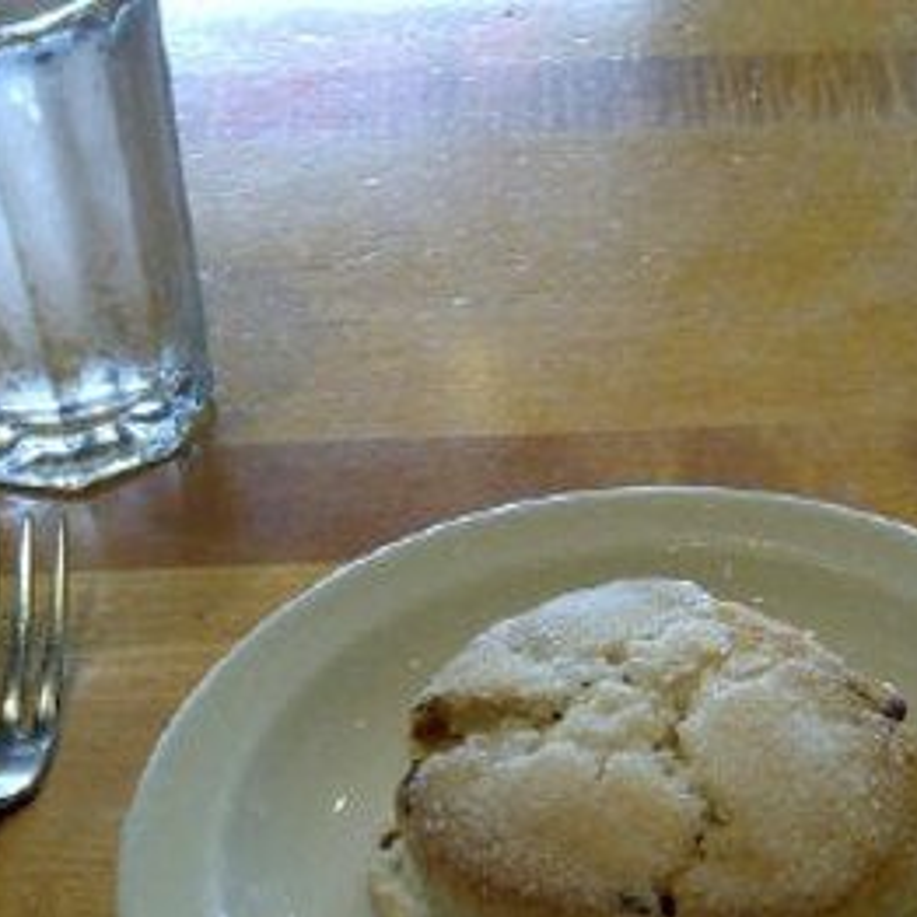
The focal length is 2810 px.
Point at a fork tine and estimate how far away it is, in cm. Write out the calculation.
Location: (50, 624)
Opposite edges: (43, 729), (57, 519)
Size in pixels = √((57 - 43)² + (729 - 519)²) = 210 px
Actual size ≈ 3.9 cm
Depth = focal length × actual size / size in pixels = 2810 × 3.9 / 210 = 52.2 cm
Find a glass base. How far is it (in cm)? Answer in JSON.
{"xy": [75, 439], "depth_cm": 58.1}
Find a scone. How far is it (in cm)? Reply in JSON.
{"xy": [666, 859], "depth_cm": 42.6}
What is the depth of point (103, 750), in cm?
51.1
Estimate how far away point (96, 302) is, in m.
0.578
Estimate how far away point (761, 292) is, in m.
0.632
